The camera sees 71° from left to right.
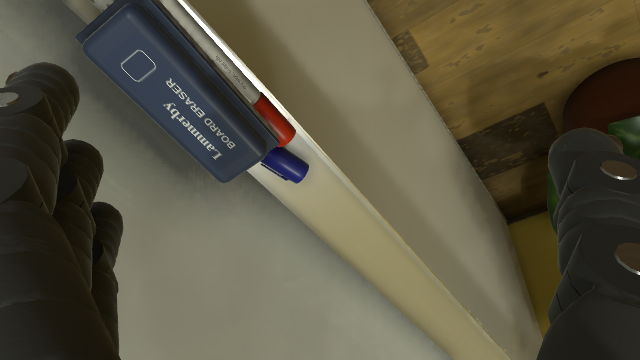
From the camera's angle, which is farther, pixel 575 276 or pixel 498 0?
pixel 498 0

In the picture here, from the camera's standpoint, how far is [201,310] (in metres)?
0.27

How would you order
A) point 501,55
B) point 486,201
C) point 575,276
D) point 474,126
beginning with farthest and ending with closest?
1. point 486,201
2. point 474,126
3. point 501,55
4. point 575,276

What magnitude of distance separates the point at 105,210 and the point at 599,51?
123.9 cm

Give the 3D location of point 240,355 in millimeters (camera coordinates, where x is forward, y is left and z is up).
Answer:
(282, 50, -110)

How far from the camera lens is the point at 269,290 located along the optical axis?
330 mm

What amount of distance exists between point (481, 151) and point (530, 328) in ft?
1.63

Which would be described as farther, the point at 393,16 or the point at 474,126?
the point at 474,126

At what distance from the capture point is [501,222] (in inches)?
56.56

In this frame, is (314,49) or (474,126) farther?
(474,126)

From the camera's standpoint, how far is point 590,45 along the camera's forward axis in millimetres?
1074

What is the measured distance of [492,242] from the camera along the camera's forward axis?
1.18 metres

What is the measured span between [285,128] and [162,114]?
87mm

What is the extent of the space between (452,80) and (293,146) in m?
0.92

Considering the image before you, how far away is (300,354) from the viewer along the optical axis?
331 mm

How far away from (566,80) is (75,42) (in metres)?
1.18

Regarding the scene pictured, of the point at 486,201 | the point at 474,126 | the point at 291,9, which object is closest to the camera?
the point at 291,9

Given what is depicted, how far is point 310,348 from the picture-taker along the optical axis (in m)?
0.34

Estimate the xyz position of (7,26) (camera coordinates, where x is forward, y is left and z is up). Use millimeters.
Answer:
(236, 164, 80)

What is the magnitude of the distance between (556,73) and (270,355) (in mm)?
1106

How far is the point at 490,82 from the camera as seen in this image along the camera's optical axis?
1.16 m

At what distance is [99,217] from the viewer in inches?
5.44

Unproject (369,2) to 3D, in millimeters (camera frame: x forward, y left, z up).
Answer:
(1031, -113, 406)
